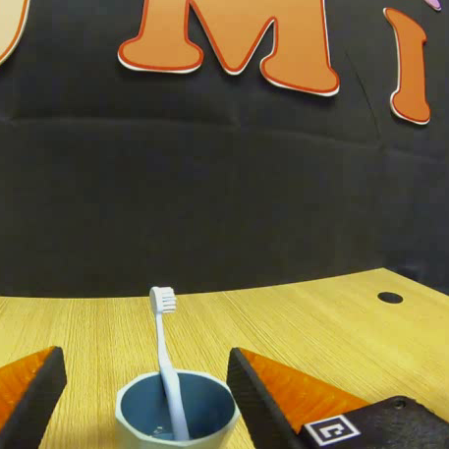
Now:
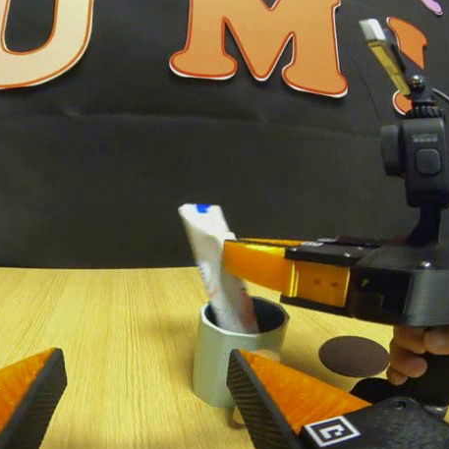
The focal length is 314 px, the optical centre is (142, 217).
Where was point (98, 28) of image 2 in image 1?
[35, 16]
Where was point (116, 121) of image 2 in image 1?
[54, 126]
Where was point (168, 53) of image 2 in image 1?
[117, 42]
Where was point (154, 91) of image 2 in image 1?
[101, 89]
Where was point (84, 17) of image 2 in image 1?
[20, 4]
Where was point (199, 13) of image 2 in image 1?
out of view
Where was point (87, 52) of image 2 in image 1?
[21, 45]
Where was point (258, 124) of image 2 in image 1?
[230, 127]
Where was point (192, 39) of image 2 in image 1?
[147, 25]
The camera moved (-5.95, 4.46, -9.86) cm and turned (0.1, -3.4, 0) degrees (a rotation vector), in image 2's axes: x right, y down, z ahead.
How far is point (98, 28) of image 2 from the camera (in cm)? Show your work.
In image 1: (35, 16)
Lens distortion: too large to triangulate
Estimated depth ≈ 48.6 cm
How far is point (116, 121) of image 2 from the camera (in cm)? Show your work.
In image 1: (54, 126)
Lens distortion: too large to triangulate
Estimated depth ≈ 55.3 cm
